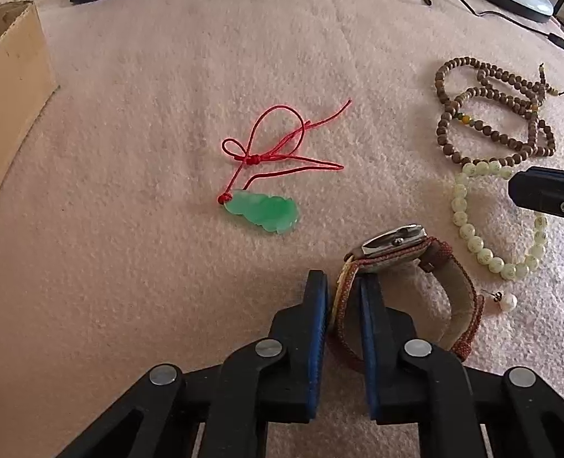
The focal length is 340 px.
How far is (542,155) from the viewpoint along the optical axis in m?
0.179

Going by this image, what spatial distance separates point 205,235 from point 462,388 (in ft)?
0.357

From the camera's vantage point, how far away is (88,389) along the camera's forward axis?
0.346ft

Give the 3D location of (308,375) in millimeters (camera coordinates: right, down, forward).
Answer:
(5, 35, 76)

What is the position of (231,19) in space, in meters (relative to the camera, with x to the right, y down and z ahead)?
(-0.043, -0.152, 0.217)

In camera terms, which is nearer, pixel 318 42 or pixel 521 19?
pixel 318 42

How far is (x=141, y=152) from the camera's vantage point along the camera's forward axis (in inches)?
6.13

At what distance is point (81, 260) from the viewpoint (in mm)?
129

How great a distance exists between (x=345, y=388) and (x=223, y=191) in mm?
95

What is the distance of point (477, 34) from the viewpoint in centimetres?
25.4

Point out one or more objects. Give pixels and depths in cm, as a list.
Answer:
- small pearl earring (507, 302): 12.7 cm
- pink blanket (117, 289): 12.5 cm
- watch (394, 241): 11.8 cm
- green jade pendant (263, 211): 14.3 cm

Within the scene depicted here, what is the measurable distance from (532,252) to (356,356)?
4.41 inches

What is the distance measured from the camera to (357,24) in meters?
0.229

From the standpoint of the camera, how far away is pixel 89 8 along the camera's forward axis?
0.225 m

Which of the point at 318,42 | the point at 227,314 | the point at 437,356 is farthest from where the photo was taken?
the point at 318,42

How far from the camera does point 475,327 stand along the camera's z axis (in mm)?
108

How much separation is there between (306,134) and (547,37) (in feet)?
1.327

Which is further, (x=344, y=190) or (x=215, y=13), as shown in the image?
(x=215, y=13)
